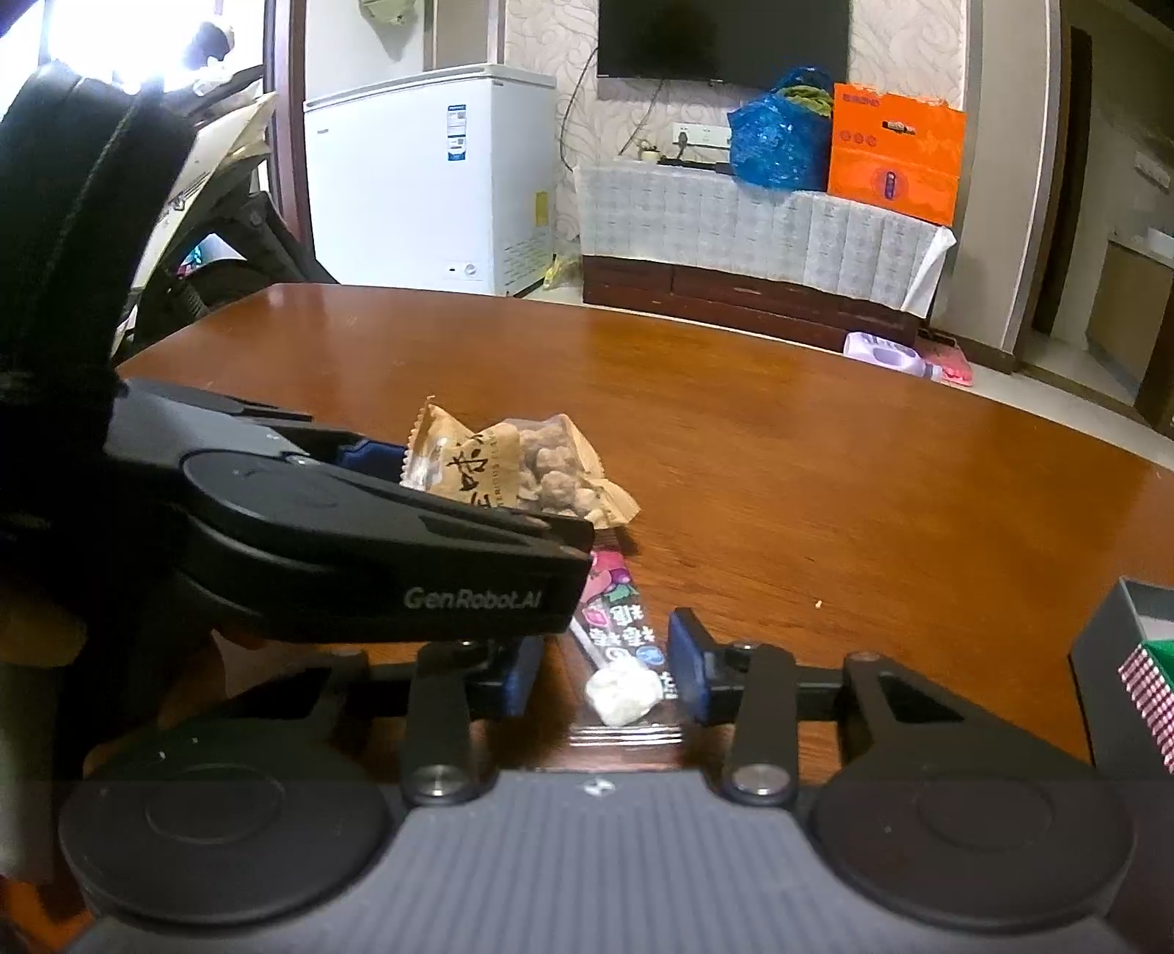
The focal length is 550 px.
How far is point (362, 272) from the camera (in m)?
1.99
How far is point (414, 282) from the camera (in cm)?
192.9
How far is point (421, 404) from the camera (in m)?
0.32
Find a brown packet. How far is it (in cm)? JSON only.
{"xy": [503, 465], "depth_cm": 20.4}
